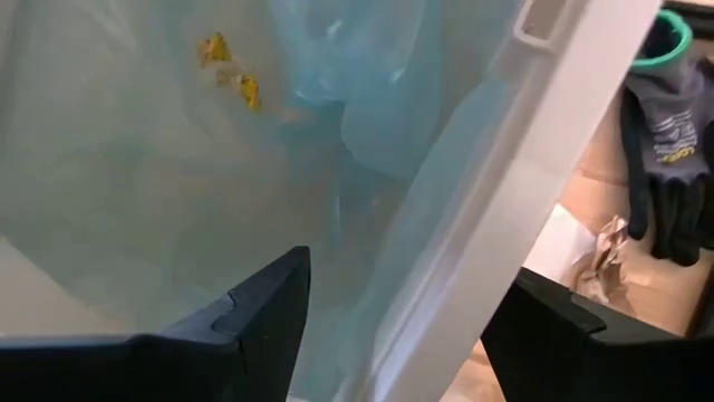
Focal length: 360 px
Input: If the camera had to dodge the bag at (167,134), which way should it dodge, right or left?
Output: right
Input: From the camera's view, which side of the dark glove at (669,123), left or right, is nearer to the gripper?
Output: left
